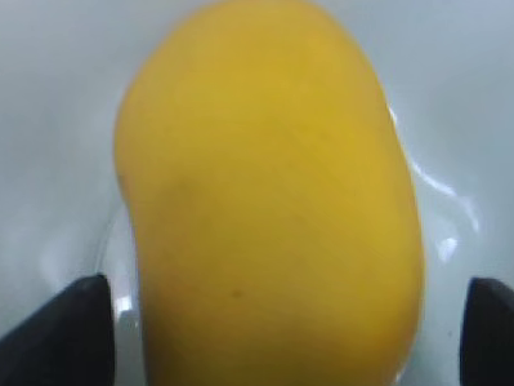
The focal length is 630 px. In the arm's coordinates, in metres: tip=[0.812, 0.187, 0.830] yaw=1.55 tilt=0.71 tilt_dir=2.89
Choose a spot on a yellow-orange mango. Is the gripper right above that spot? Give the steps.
Yellow-orange mango: pixel (273, 226)
Spot straight below the gripper: (286, 340)
Offset right in the picture: about -0.005 m
Offset up in the picture: about 0.019 m
Picture right, in the arm's axes = (cos(yaw), sin(yaw)) = (cos(1.55), sin(1.55)) = (0.021, 1.000)
Picture up, in the arm's axes = (-sin(yaw), cos(yaw)) = (-1.000, 0.021)
Move = offset right * picture right + offset up * picture up = -0.005 * (0.021, 1.000) + 0.019 * (-1.000, 0.021) = (-0.019, -0.005) m
Goal = tip + move = (0.812, 0.187) + (-0.019, -0.005) = (0.793, 0.182) m
Distance to move = sqrt((-0.019)^2 + (-0.005)^2) = 0.01965 m
Lined up (within 0.02 m)? 0.01965 < 0.02, so yes
